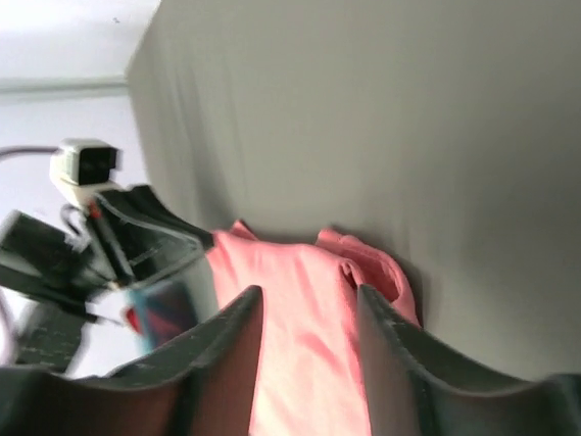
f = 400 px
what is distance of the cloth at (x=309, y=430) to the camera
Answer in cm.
Approx. 27.3 centimeters.

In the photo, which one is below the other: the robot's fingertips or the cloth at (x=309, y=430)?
The cloth at (x=309, y=430).

